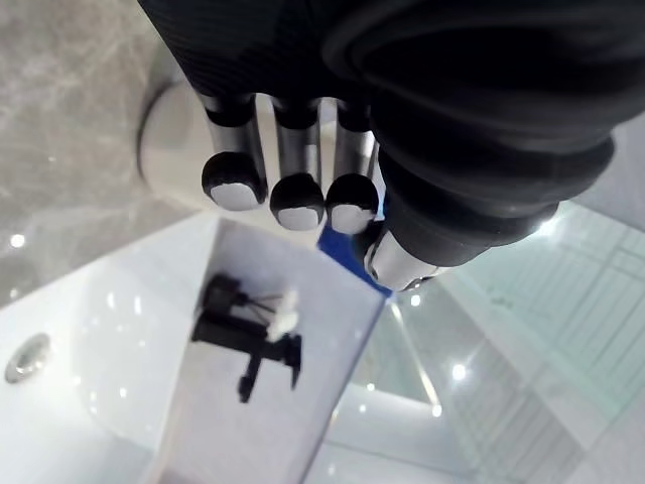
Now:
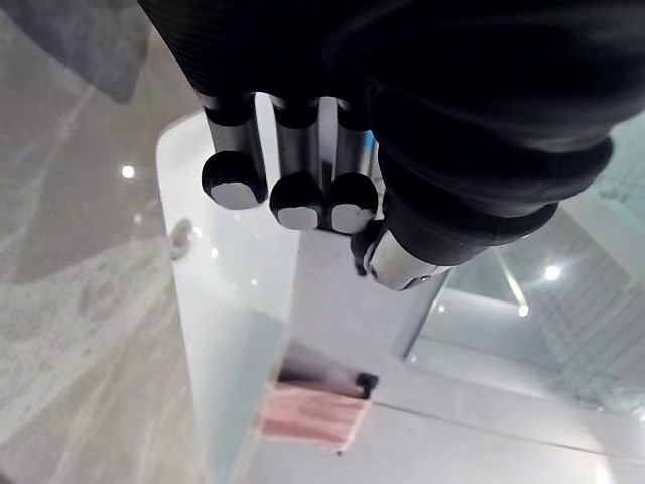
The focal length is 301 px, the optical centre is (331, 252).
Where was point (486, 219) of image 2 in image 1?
on the gripper
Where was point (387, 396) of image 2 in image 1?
out of view
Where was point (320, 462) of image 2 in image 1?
out of view
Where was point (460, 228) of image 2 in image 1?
on the gripper
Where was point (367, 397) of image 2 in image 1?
out of view
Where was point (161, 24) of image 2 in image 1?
on the gripper
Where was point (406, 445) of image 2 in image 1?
out of view
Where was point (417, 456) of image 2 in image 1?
out of view
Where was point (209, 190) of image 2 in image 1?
on the gripper
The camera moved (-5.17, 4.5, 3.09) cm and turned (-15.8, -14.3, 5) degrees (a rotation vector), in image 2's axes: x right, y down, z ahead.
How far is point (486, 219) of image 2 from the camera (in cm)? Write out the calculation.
In image 1: it moves with the camera, so can't triangulate
Depth ≈ 6.4 cm
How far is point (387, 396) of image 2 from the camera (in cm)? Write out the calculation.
In image 1: out of view, so can't triangulate
Depth ≈ 83.8 cm
